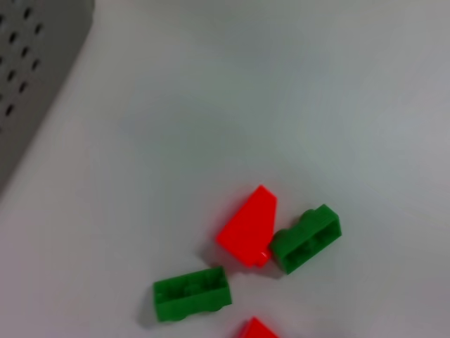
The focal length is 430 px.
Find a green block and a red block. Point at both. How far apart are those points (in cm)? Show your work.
Green block: at (294, 246), depth: about 17.9 cm
Red block: at (247, 235), depth: about 18.1 cm
Gap in the image plane: about 2.0 cm
Depth gap = 18.1 - 17.9 = 0.2 cm
Total distance = sqrt(gap in the image plane^2 + depth gap^2) = sqrt(2.0^2 + 0.2^2) = 2.0 cm
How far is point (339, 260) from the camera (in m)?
0.194
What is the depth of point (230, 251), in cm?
17.9
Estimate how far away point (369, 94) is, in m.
0.210
